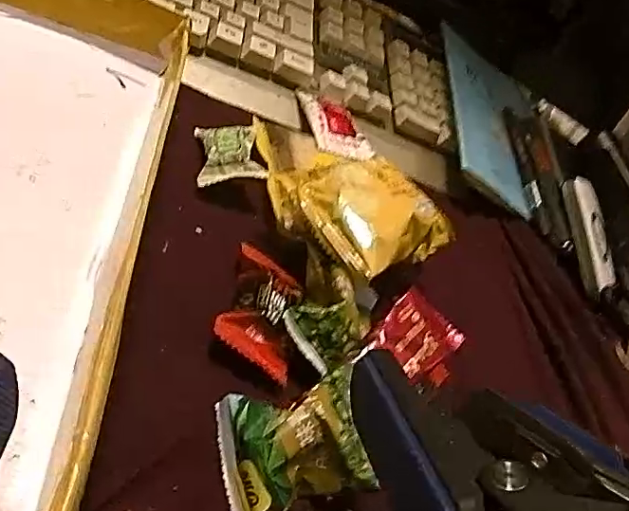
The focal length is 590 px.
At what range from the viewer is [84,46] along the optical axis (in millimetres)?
304

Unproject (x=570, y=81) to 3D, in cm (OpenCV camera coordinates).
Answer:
(26.4, -16.4, 53.0)

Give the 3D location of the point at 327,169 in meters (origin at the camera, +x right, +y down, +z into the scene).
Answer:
(0.007, -0.039, 0.270)

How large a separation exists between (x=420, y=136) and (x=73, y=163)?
259mm

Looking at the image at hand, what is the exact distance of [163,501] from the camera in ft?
0.587

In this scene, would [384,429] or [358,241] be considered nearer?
[384,429]

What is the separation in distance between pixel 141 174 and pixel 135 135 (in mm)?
66

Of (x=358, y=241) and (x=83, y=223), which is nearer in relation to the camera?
(x=83, y=223)

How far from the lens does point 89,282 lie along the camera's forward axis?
0.213 metres

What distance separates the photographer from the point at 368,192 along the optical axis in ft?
0.874

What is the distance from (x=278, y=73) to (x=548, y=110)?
1.062 ft

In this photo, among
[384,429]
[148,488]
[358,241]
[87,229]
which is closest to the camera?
[384,429]

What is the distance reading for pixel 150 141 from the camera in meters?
0.252

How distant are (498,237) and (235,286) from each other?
0.762 feet

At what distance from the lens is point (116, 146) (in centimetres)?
26.8

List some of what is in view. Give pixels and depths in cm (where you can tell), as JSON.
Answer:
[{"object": "yellow bag", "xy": [355, 219], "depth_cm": 25.5}, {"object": "yellow-rimmed white tray", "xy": [108, 285]}]

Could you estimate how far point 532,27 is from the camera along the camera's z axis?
1.592 feet

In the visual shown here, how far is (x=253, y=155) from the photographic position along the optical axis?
0.308 metres
